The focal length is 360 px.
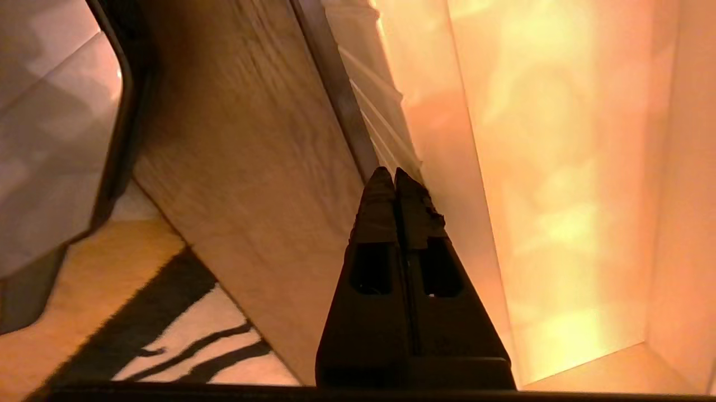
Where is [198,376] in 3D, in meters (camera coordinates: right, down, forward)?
(-0.319, 0.346, 0.703)

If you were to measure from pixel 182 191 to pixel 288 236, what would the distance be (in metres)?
0.18

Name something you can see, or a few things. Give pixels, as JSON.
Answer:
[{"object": "cabinet drawer", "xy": [447, 184]}]

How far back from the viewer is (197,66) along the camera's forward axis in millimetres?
458

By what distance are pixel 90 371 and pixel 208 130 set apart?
1.677 feet

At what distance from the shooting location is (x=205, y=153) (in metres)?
0.51

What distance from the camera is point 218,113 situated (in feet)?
1.61

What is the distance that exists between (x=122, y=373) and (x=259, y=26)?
66.4 cm

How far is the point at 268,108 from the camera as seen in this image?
0.50 m

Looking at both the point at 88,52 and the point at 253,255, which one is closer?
the point at 88,52

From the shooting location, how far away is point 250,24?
446mm

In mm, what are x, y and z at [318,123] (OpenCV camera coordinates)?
(-61, -113, 521)

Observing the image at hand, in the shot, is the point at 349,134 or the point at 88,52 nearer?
the point at 88,52

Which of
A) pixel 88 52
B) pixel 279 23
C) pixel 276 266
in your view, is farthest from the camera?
pixel 276 266

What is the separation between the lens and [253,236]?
59.0 centimetres

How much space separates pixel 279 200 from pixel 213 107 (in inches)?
6.55

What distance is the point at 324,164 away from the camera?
554 mm

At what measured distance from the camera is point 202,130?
497 millimetres
